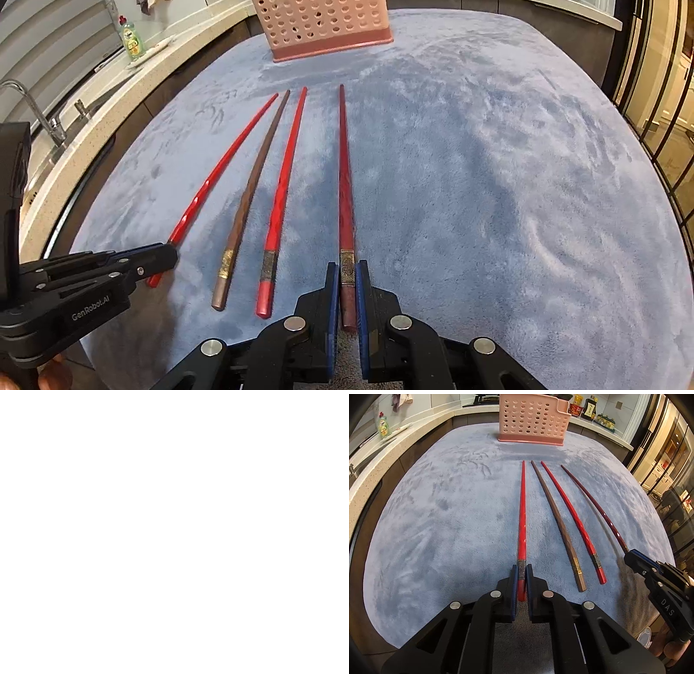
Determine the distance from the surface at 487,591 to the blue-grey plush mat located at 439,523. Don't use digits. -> Eleven centimetres
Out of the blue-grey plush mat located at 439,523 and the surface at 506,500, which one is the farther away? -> The surface at 506,500
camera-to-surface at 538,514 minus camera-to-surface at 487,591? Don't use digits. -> Five centimetres
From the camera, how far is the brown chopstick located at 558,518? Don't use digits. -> Sixteen centimetres
